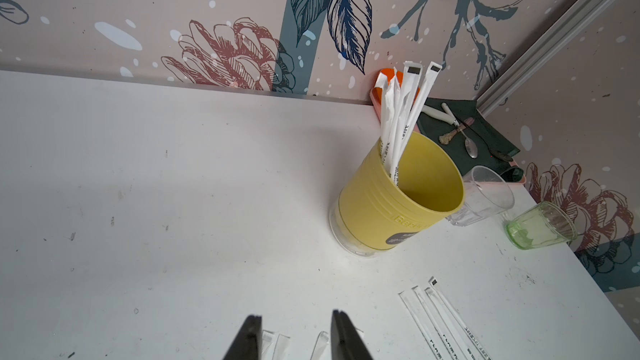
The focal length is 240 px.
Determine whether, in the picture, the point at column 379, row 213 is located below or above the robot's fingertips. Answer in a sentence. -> In the picture, the point at column 379, row 213 is above the robot's fingertips.
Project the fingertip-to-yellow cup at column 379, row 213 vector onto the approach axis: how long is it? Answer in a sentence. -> The approach-axis offset between the TCP and the yellow cup is 17.8 centimeters.
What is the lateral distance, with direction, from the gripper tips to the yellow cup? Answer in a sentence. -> Relative to the jaws, the side-to-side position of the yellow cup is 9.7 centimeters to the right.
